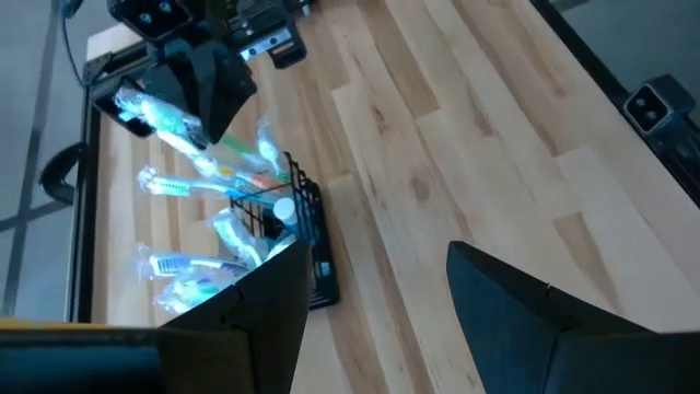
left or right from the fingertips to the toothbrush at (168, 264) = left
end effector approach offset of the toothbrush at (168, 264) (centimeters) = 13.2
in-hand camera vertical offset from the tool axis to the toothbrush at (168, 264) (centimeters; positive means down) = +7.8
